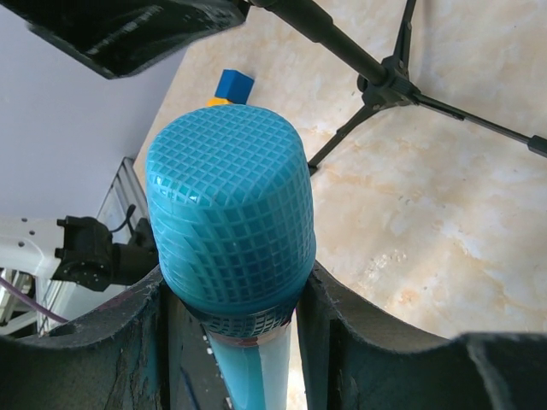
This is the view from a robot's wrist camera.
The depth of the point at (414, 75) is 31.7 centimeters.
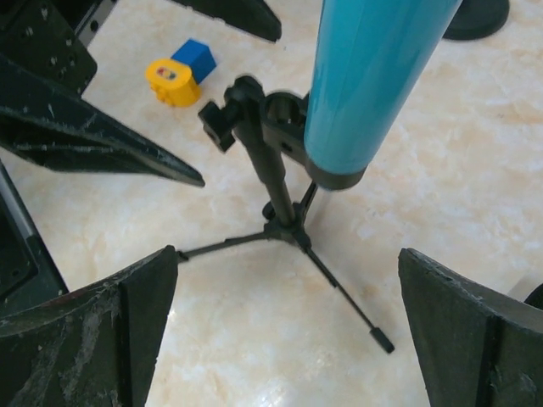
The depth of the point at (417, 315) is 12.3 centimeters.
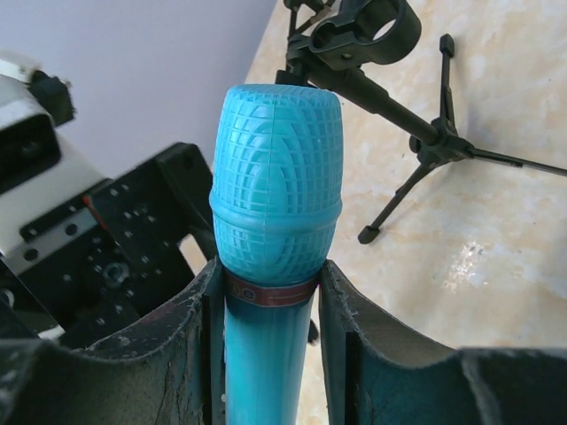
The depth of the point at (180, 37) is 67.7 centimeters.
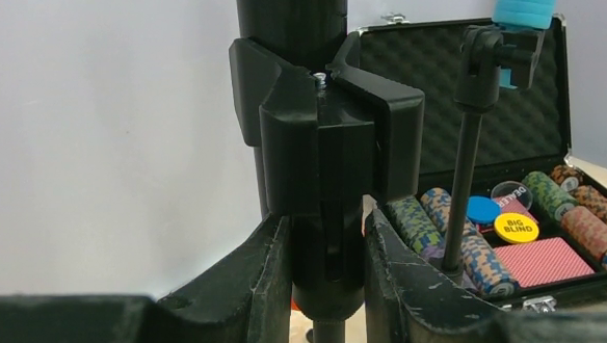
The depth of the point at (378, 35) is 56.3 centimeters.
